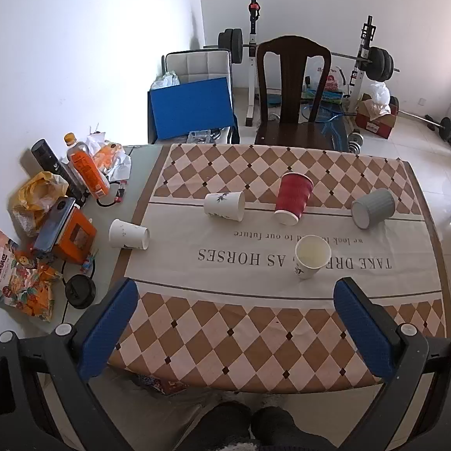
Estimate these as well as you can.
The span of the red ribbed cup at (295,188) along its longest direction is 5.1 inches.
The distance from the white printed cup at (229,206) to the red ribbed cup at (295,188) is 6.6 inches.
